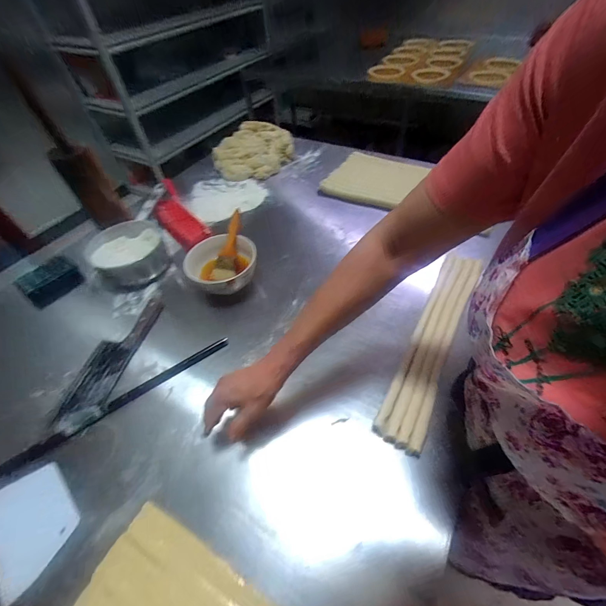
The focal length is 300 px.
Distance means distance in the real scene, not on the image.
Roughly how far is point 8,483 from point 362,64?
0.75m

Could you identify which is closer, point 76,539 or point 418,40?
point 418,40

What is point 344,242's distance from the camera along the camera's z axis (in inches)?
33.00

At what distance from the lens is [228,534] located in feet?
1.37

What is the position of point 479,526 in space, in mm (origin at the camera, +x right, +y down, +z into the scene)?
(227, 288, 385)

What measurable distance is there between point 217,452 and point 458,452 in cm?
37.2

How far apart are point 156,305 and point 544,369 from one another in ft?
2.19

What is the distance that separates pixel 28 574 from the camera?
1.320 ft

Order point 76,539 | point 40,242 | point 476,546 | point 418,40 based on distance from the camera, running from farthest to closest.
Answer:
point 40,242
point 76,539
point 476,546
point 418,40

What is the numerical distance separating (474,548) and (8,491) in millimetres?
662

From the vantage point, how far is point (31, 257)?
2188mm

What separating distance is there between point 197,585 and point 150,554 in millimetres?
75

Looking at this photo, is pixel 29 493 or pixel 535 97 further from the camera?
pixel 29 493

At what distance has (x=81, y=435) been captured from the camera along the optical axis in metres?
0.51

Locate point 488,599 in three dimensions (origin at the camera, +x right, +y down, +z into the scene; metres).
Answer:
(0.212, 0.338, 0.340)

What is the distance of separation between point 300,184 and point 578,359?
1.00m

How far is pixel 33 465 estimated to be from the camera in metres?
0.48

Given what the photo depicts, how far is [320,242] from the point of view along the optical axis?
2.681 feet

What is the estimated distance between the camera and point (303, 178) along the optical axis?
105.7cm

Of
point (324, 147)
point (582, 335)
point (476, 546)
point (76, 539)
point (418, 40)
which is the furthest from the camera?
point (324, 147)

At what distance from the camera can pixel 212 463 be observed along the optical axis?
18.85 inches

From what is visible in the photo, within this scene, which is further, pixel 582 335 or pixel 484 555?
pixel 484 555

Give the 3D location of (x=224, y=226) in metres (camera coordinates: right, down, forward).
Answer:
(-0.213, -0.207, 0.828)
